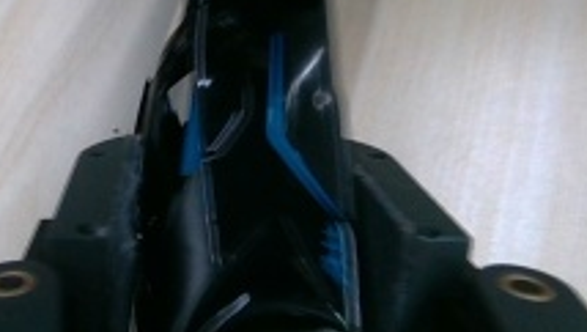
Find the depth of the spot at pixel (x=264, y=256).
approximately 0.077 m
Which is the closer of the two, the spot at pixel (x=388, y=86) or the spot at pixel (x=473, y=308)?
the spot at pixel (x=473, y=308)
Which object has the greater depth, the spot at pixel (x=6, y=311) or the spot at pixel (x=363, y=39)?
the spot at pixel (x=363, y=39)
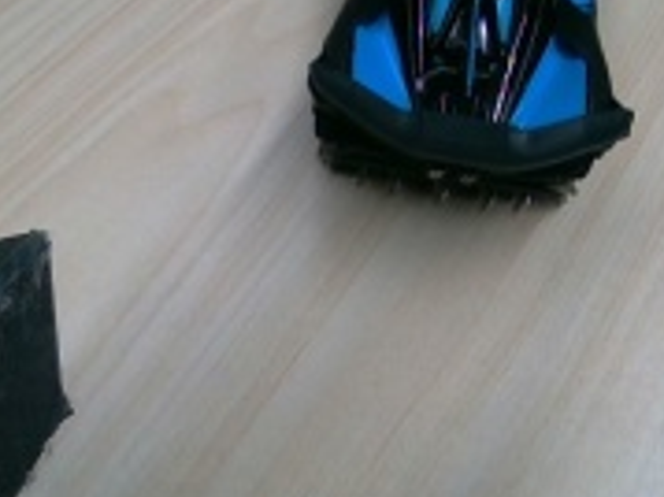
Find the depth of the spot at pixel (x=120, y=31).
approximately 0.223 m
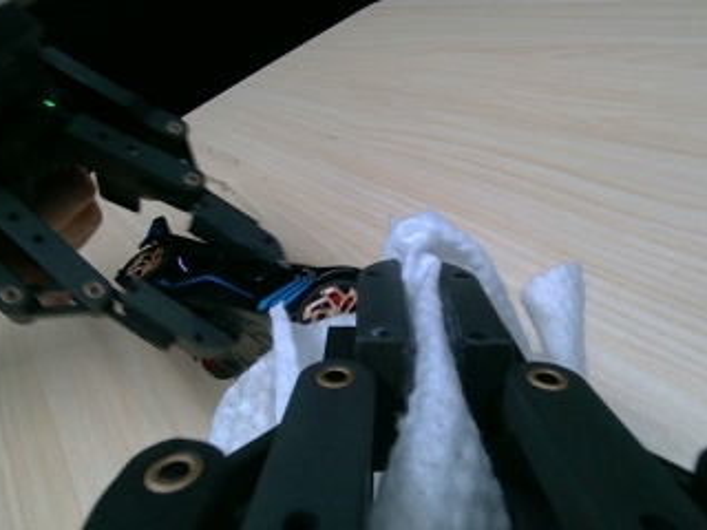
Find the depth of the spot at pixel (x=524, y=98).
approximately 0.309 m
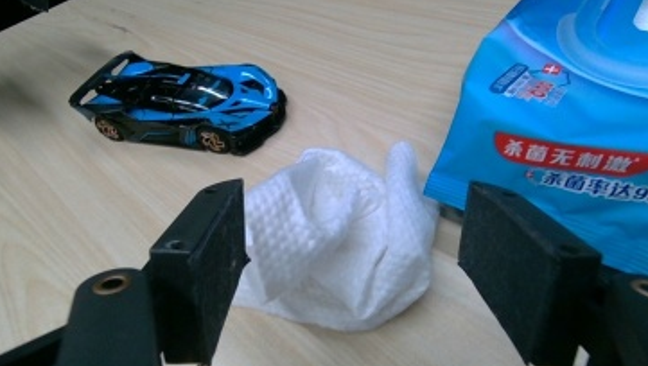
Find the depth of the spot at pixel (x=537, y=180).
approximately 0.152 m
